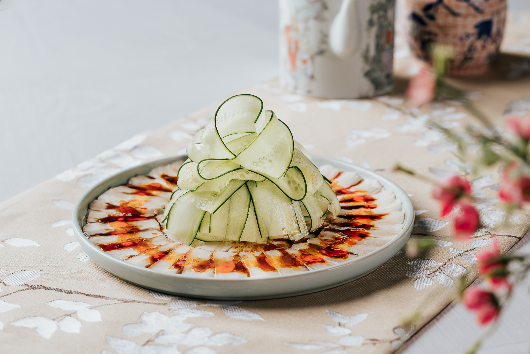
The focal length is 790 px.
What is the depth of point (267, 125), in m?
0.59
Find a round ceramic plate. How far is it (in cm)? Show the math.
Position in the image: (239, 285)
Edges: (83, 248), (396, 251)
Span in pixels = √((396 - 83)² + (251 - 248)²) = 313 px
True span ≈ 22.4 cm
Depth = focal length · true span / span in pixels = 790 · 22.4 / 313 = 56.5 cm
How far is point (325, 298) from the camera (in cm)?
57.3
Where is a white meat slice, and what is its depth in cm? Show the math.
Position in the image: (119, 226)
Edges: (82, 229), (158, 223)
Span in pixels = √((158 - 82)² + (229 - 223)²) = 76 px
True span ≈ 6.1 cm
Depth = focal length · true span / span in pixels = 790 · 6.1 / 76 = 63.4 cm
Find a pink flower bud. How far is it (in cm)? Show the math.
Position in the image: (422, 87)
Edges: (414, 106), (429, 66)
Span in pixels = √((429 - 414)² + (106 - 66)²) = 43 px
True span ≈ 2.2 cm
Depth = focal length · true span / span in pixels = 790 · 2.2 / 43 = 40.4 cm
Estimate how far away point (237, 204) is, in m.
0.60
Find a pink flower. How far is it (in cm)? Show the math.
Position in the image: (494, 266)
Edges: (486, 248), (508, 290)
Span in pixels = √((508 - 486)² + (290 - 248)²) = 47 px
True span ≈ 2.4 cm
Depth = focal length · true span / span in pixels = 790 · 2.4 / 47 = 40.3 cm
